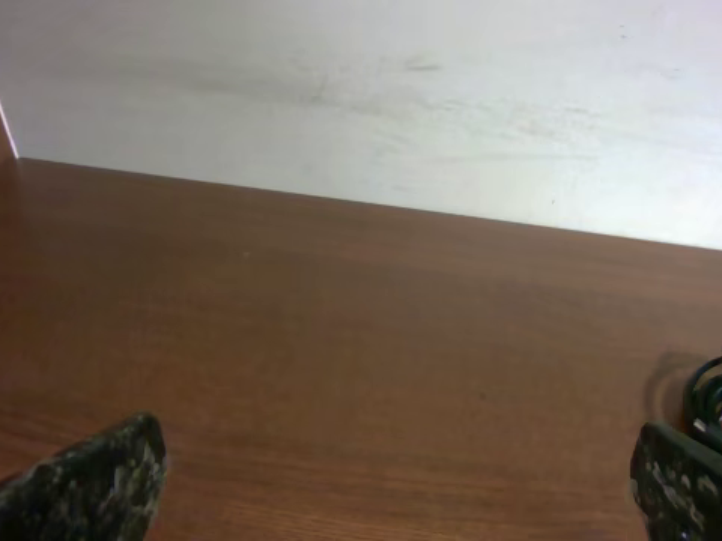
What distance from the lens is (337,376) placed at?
14.17 inches

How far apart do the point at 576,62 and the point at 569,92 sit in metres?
0.03

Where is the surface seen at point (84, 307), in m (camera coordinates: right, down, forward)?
(-0.223, 0.030, 0.419)

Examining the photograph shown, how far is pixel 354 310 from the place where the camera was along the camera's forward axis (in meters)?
0.43

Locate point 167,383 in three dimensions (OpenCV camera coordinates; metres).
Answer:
(-0.132, 0.078, 0.348)

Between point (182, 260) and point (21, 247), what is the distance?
6.00 inches

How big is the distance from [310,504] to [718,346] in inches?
15.02

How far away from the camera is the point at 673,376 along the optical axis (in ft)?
1.23

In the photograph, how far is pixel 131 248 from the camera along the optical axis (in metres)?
0.51

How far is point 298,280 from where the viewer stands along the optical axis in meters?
0.47

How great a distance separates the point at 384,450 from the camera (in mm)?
305

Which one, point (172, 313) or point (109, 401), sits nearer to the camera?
point (109, 401)

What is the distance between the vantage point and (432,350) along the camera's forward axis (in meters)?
0.39

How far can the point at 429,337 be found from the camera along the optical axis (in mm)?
405

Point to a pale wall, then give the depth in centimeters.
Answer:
(453,105), 56.1 centimeters

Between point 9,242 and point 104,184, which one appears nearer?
point 9,242

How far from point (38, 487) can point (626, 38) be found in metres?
0.60

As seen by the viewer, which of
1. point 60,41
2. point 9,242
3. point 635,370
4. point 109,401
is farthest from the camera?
point 60,41
